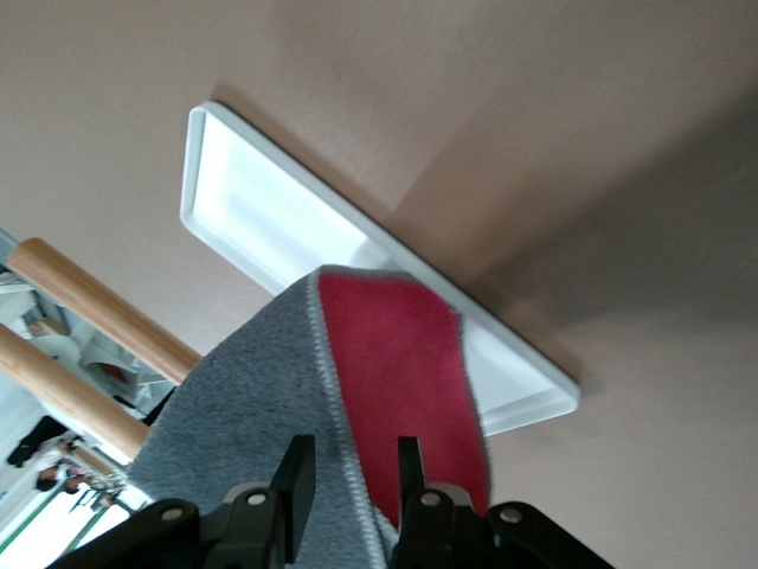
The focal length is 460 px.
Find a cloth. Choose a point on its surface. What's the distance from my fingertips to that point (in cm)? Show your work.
Where the fingertips would meet: at (354, 463), depth ≈ 16.4 cm
Cloth: at (269, 385), depth ≈ 17.5 cm
Forward = object depth - fingertip depth = 17.5 - 16.4 = 1.1 cm
Right of the fingertips ≈ -3.3 cm
Down from the fingertips ≈ -2.6 cm
Straight-line distance = √(forward² + right² + down²) = √(1.1² + (-3.3)² + (-2.6)²) = 4.3 cm
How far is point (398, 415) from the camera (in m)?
0.19
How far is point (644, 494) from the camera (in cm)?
26.7
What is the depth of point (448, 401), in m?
0.21
